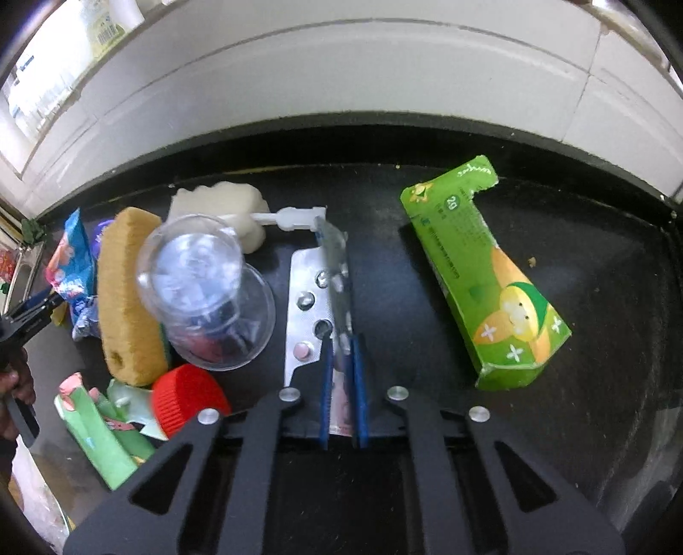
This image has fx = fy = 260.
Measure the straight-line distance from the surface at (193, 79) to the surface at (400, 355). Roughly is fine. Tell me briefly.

Looks like 24 cm.

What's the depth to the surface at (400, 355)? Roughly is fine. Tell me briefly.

Close to 13 cm.

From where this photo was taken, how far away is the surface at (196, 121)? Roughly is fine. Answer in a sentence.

It's 17 cm away.

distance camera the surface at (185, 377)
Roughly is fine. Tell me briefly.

Around 11 cm.

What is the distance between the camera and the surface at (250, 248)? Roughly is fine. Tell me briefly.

Depth: 16 cm.

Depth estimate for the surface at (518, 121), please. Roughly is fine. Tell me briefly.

13 cm from the camera.

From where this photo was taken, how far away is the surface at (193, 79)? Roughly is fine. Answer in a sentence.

Its depth is about 13 cm.

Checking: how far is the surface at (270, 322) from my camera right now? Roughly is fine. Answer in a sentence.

I'd estimate 14 cm.

